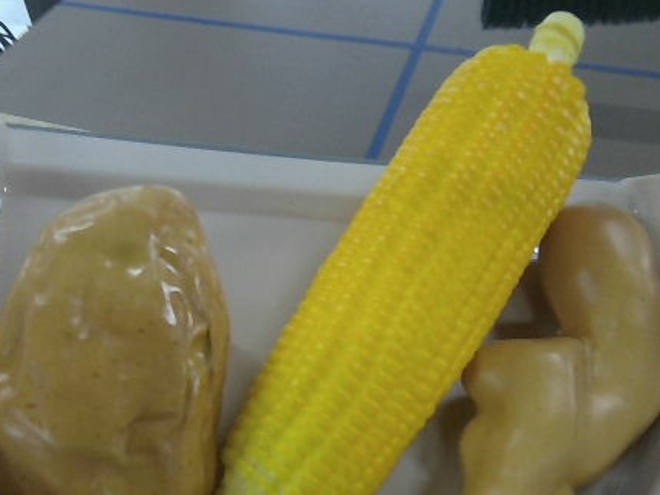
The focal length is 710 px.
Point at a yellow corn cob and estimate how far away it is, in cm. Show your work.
Position in the image: (408, 296)
Edge pixels: (315, 276), (460, 369)
Size in the image = √((460 − 315)² + (369 − 276)²) = 172 px
Actual size ≈ 4.4 cm
Depth = focal length × actual size / size in the image = 710 × 4.4 / 172 = 18.2 cm
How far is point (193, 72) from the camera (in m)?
0.65
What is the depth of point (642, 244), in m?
0.20
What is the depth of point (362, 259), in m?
0.18
